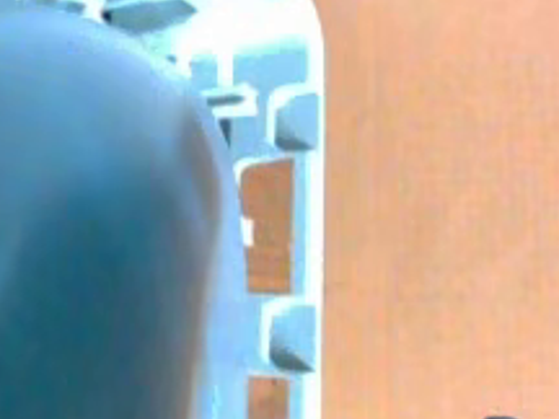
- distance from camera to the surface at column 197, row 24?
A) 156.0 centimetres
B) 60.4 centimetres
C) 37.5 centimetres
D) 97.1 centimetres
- C)
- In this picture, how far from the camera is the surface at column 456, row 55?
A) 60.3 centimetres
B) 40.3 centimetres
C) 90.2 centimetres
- A)
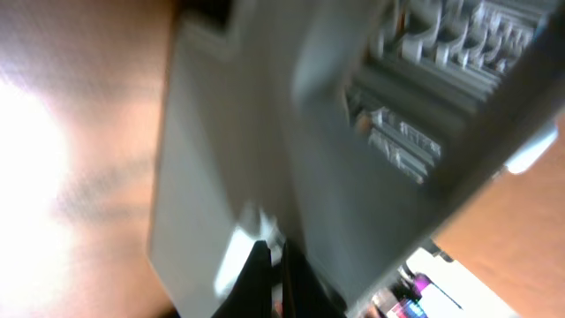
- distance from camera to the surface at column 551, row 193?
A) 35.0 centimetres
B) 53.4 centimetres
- B)
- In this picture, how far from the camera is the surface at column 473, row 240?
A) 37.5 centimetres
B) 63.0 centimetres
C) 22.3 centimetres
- B)
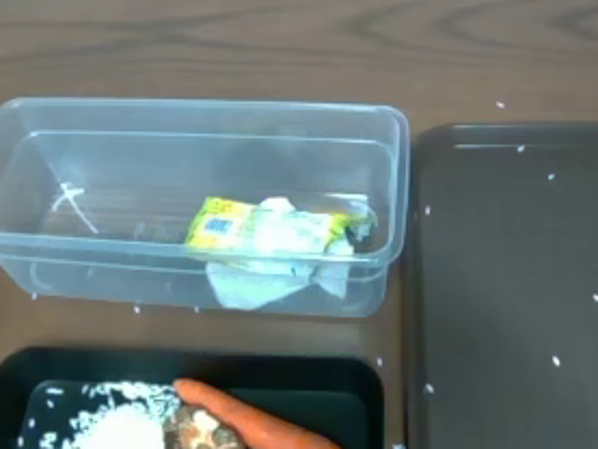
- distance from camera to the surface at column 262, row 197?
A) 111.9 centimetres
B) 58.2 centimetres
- B)
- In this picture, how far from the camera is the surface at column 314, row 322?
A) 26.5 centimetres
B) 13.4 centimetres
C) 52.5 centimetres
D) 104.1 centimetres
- C)
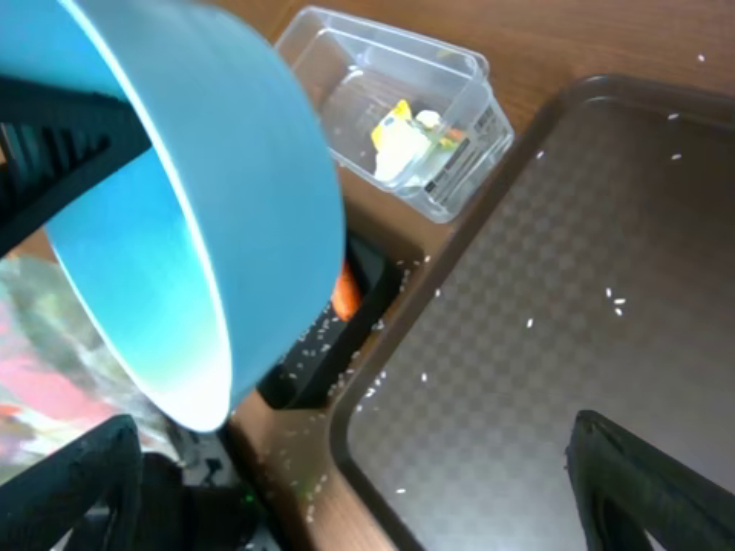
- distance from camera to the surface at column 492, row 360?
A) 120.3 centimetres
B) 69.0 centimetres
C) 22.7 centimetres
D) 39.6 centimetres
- D)
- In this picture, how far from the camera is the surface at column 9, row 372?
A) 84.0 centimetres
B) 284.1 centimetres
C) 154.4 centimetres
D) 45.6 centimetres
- A)
